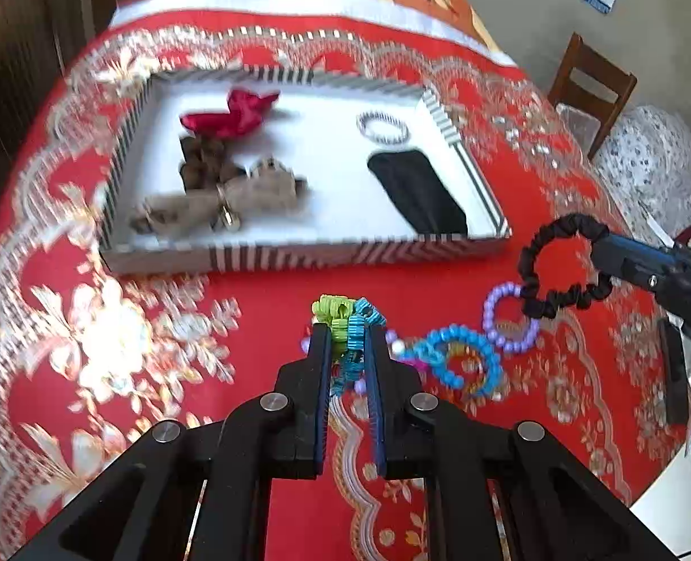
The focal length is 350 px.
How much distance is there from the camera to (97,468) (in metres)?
0.155

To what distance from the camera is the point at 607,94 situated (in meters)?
0.886

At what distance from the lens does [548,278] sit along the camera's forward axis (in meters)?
0.328

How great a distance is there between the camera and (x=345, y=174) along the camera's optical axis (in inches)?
12.34

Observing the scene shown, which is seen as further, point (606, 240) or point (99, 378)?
point (99, 378)

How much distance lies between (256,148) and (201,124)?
0.059m

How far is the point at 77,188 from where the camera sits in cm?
23.5

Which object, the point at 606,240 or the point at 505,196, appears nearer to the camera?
the point at 606,240

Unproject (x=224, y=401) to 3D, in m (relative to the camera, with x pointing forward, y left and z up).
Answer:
(0.201, 0.075, -0.077)

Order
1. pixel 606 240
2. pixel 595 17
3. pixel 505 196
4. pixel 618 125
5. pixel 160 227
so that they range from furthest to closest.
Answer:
pixel 618 125 → pixel 595 17 → pixel 505 196 → pixel 160 227 → pixel 606 240

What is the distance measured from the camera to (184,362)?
0.206 m

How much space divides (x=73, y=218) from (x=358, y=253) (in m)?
0.239

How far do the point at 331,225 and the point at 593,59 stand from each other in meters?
1.114

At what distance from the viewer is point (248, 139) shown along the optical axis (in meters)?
0.303

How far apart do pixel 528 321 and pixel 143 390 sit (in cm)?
31.5

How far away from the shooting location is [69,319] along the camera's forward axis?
19.0 centimetres

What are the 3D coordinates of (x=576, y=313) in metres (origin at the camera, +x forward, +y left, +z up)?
(0.315, -0.247, -0.040)

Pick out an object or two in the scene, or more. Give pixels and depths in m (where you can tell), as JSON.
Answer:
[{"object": "striped tray", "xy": [293, 255], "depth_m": 0.237}, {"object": "blue bead bracelet", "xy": [463, 353]}, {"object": "wooden chair", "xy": [602, 108], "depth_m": 0.880}, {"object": "red bow", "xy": [230, 118], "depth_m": 0.275}, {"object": "silver bracelet", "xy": [384, 128]}, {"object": "black pouch", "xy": [421, 192], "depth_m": 0.292}]
